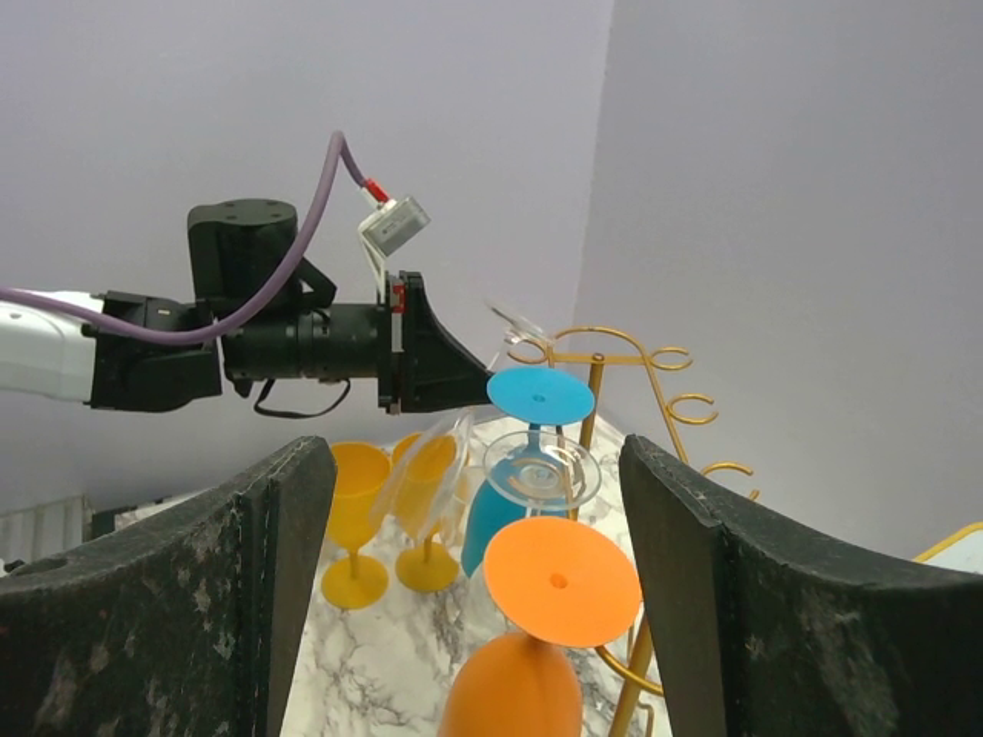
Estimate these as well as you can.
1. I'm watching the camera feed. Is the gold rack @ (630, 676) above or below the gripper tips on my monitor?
below
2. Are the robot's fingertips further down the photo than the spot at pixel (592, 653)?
no
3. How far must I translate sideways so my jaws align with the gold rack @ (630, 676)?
7.4cm right
